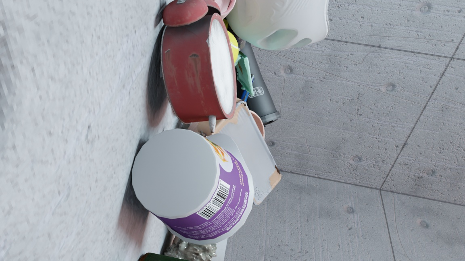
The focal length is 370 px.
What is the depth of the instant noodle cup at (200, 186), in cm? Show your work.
Edges: (132, 185), (253, 185)
Physical span across the line of sight ~ 12.8 cm
Span in the image = 253 - 132 = 121 px
Distance from the camera = focal length * physical span / span in the image = 370 * 12.8 / 121 = 39.1 cm
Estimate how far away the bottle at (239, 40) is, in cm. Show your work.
Edges: (224, 18), (243, 48)
Physical span across the line of sight ~ 7.8 cm
Span in the image = sqrt((243 - 224)**2 + (48 - 18)**2) = 36 px
Distance from the camera = focal length * physical span / span in the image = 370 * 7.8 / 36 = 80.2 cm
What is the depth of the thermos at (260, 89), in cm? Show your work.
Edges: (240, 45), (272, 122)
Physical span across the line of sight ~ 20.9 cm
Span in the image = sqrt((272 - 240)**2 + (122 - 45)**2) = 83 px
Distance from the camera = focal length * physical span / span in the image = 370 * 20.9 / 83 = 93.2 cm
